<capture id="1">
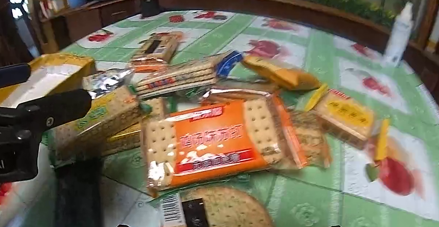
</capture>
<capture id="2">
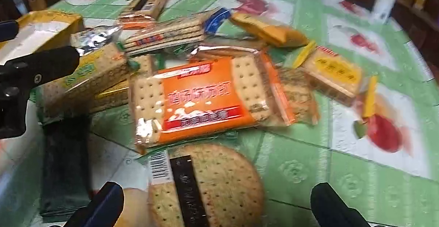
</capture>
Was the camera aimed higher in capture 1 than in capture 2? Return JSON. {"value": "yes"}
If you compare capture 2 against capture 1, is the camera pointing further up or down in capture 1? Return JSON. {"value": "up"}
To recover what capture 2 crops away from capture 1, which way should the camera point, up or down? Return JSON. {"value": "up"}
